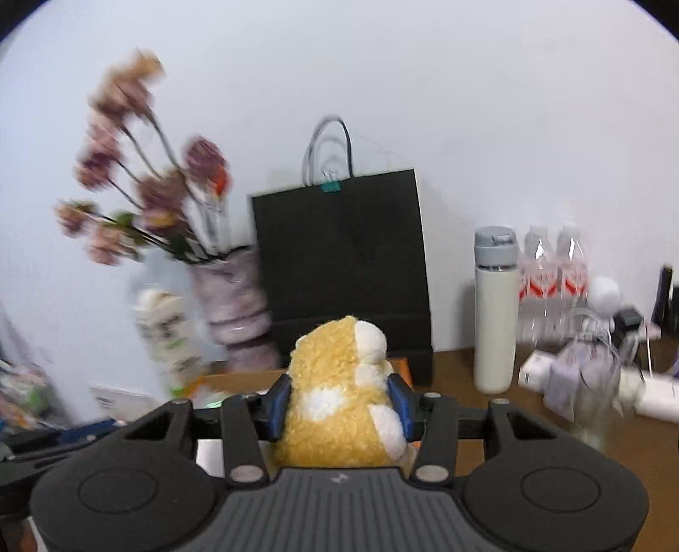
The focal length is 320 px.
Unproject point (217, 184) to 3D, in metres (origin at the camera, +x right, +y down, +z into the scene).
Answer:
(-0.141, -0.139, 0.322)

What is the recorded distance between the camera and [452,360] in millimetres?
522

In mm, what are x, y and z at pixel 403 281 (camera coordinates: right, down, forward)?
(84, -32, 424)

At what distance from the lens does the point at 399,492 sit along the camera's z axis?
0.051 meters

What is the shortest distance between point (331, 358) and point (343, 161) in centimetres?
43.0

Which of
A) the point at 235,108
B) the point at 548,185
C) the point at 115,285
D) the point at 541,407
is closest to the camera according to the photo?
the point at 541,407

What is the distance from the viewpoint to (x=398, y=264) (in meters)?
0.417

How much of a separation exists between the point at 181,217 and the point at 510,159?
0.513 metres

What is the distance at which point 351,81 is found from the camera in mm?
418

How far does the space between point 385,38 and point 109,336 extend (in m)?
1.040

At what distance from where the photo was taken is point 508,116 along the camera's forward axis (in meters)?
0.390

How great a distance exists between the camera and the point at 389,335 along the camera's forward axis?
460 mm

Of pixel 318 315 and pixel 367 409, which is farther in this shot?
pixel 318 315

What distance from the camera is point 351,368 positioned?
12.6cm

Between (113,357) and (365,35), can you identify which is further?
(113,357)

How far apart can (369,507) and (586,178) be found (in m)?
0.604

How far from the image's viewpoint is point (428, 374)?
1.537ft

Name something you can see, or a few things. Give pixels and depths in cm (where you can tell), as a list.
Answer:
- wooden table [528,405]
- black paper bag [344,263]: 44.0 cm
- white thermos [495,314]: 38.1 cm
